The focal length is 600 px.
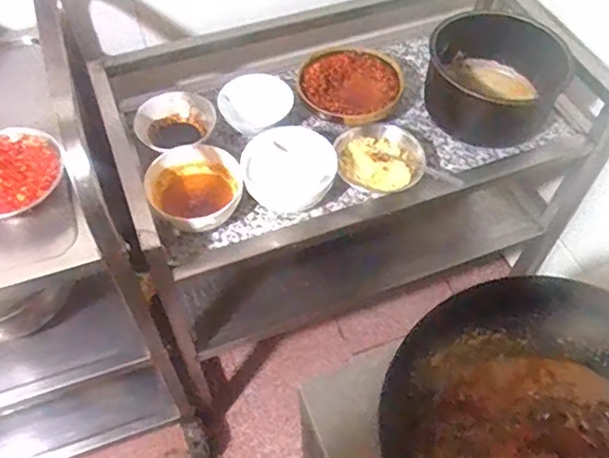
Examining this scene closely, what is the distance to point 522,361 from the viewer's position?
75.0 cm

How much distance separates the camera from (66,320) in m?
1.029

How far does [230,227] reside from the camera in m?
0.929

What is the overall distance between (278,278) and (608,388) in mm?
602

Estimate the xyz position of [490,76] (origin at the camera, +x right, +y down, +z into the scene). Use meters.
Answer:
(0.350, -0.286, 1.122)

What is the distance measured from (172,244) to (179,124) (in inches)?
9.13

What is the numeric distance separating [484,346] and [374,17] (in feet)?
2.529

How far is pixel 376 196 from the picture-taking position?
0.957 m

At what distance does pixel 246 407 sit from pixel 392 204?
0.706 meters

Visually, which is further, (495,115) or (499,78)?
(499,78)

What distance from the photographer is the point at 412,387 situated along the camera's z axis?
0.702 metres

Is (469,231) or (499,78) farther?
(469,231)

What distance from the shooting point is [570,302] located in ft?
2.411

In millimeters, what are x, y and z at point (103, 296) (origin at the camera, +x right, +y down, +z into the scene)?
(-350, 118, 1043)

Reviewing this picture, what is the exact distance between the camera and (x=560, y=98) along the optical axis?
3.284 feet

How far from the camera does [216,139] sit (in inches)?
39.27

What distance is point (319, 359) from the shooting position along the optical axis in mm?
1501

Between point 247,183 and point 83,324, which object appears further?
point 83,324

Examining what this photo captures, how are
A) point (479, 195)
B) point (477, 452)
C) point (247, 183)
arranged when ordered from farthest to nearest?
point (479, 195) → point (247, 183) → point (477, 452)

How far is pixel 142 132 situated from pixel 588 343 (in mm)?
743

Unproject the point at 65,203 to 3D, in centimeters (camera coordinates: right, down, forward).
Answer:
(-31.0, -3.3, 77.6)

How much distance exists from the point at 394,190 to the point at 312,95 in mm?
232

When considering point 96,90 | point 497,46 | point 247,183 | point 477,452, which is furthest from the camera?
point 497,46
